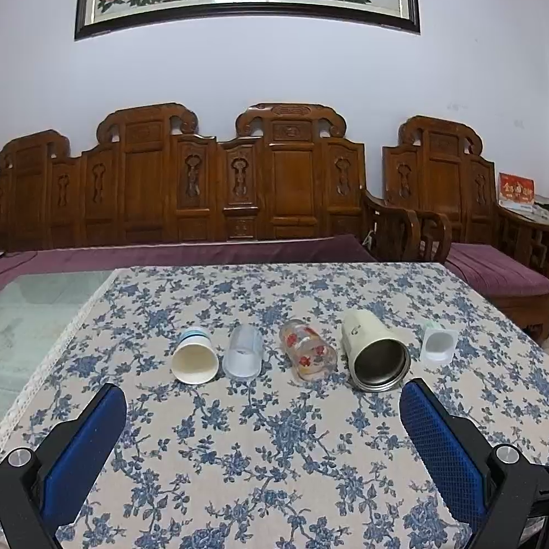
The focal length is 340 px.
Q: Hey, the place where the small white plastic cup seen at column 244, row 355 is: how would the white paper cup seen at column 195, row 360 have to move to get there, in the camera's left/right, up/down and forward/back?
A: right by 2.8 inches / up by 0.3 inches / forward by 0.4 inches
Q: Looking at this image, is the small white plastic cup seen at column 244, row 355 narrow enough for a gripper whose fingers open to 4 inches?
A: yes
